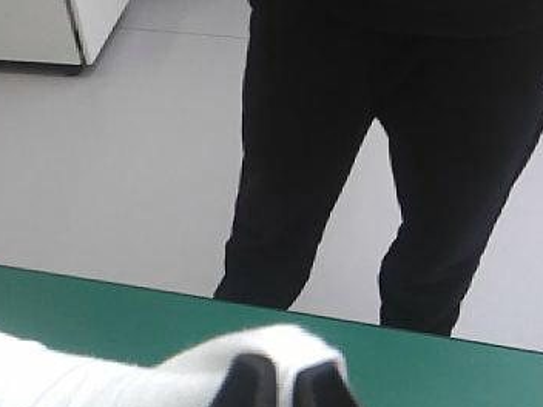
Input: What's the camera's distance to point (202, 256)? Answer in a sentence.
Output: That's 1.68 m.
Input: I'm checking: point (59, 147) further than 1 m from the camera? (Y/N)
Output: Y
Input: What's the z-distance of point (426, 116) from the camera? Tell me briefly.
Output: Looks like 0.84 m.
Input: Find the depth of point (230, 134). Tell me briefly.
Output: Somewhere near 1.99 m.
